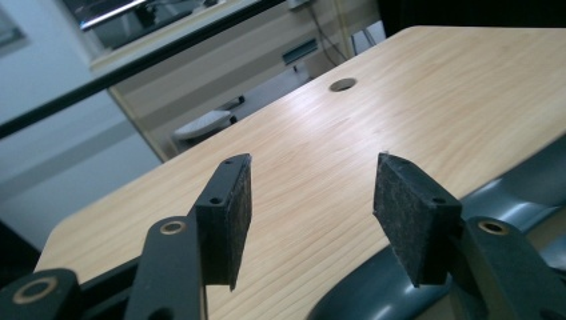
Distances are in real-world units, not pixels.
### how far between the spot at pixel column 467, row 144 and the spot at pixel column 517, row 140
about 1.6 in

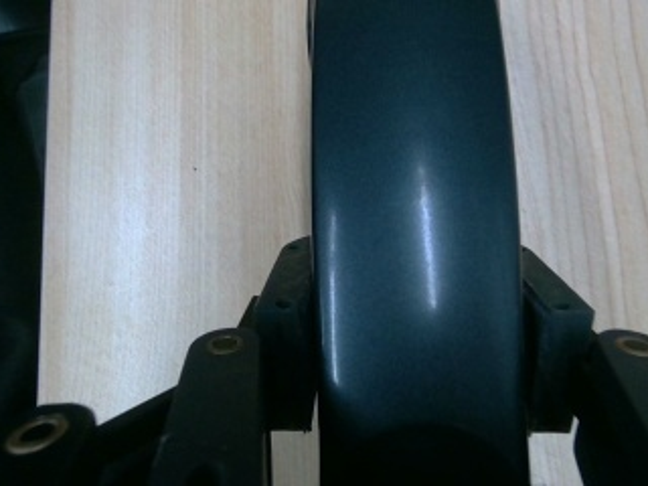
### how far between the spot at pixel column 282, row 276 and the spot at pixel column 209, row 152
about 3.7 in

